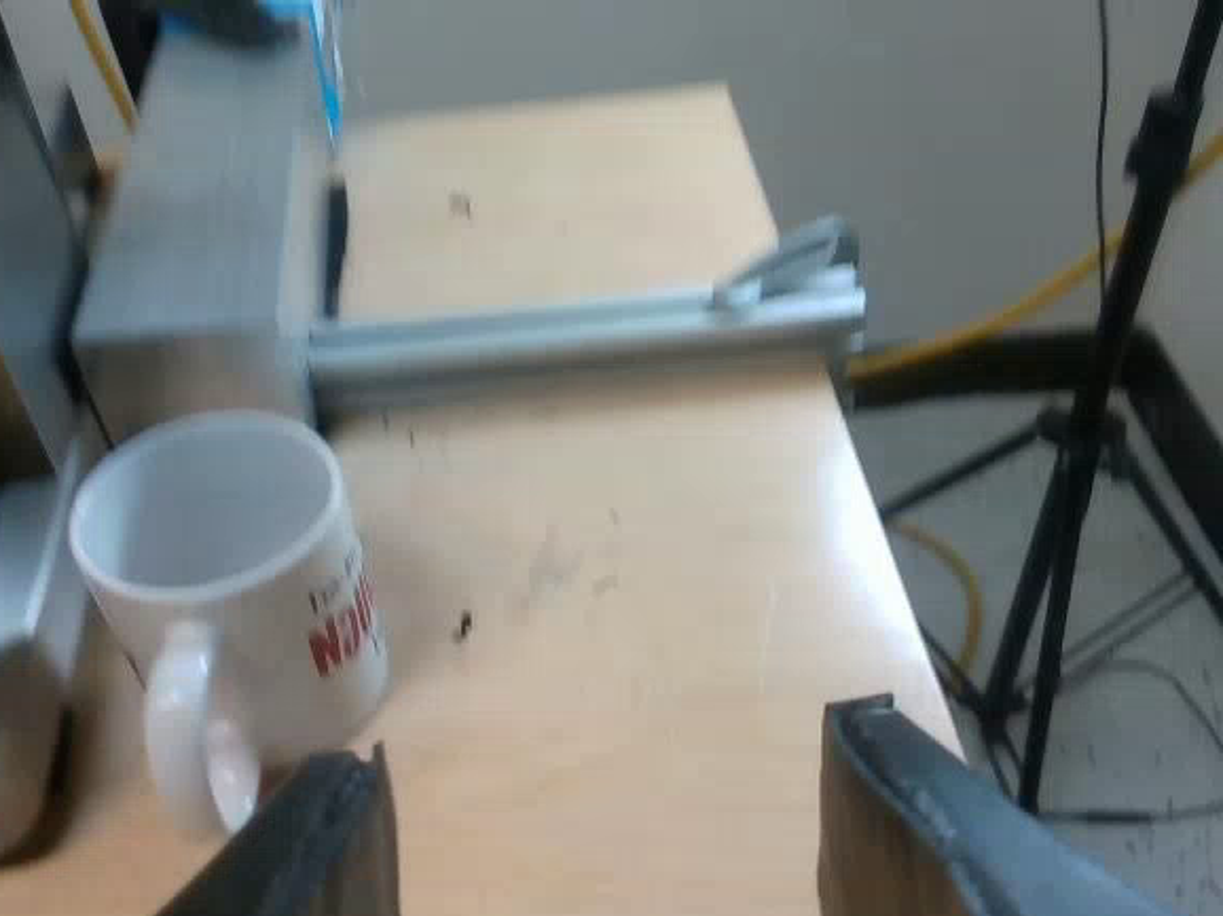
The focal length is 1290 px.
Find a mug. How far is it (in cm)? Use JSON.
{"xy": [214, 538], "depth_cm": 45.2}
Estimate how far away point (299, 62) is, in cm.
67.8
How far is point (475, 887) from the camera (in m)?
0.405
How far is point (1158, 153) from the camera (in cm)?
83.8
